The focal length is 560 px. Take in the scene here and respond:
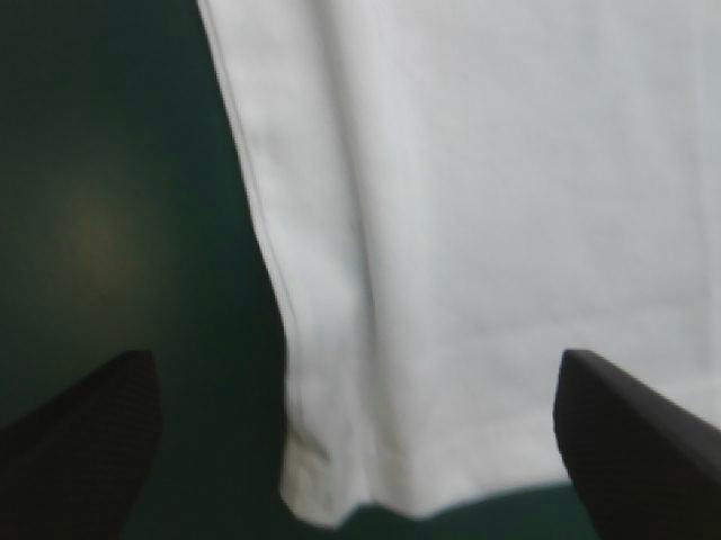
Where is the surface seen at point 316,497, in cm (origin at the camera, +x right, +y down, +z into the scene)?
(-1.3, 8.6, 18.9)

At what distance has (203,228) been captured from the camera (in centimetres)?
17.7

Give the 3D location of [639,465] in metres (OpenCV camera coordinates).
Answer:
(0.045, 0.036, 0.089)

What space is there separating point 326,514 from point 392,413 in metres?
0.041

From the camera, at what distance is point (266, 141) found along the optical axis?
17.5cm

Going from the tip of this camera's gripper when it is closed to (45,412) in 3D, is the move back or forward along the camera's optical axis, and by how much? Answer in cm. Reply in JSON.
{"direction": "back", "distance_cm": 3.0}

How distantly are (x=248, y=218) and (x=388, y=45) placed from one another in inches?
2.74

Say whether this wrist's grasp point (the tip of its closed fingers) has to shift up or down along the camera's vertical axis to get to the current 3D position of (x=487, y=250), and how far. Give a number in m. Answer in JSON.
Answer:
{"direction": "up", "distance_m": 0.029}

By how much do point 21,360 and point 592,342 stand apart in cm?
18.9

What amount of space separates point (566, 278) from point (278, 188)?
0.100m

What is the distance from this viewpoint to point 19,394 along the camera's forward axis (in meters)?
0.183

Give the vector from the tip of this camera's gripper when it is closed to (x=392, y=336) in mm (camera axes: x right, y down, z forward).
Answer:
(11, 0, 65)

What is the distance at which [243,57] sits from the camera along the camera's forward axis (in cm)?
17.1

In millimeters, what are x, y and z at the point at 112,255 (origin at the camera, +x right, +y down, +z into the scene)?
(-77, 4, 178)

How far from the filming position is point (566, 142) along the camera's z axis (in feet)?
0.594

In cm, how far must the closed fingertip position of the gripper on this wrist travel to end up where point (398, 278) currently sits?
6.7

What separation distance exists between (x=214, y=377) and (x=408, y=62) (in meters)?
0.120

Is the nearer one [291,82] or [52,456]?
[52,456]

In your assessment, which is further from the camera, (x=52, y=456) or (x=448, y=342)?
(x=448, y=342)

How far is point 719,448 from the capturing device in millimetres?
80

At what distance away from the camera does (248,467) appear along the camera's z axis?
0.628 ft

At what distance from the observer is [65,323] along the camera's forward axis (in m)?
0.181

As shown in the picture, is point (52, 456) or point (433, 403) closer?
point (52, 456)

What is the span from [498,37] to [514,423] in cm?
12.9

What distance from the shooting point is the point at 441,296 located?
0.186m
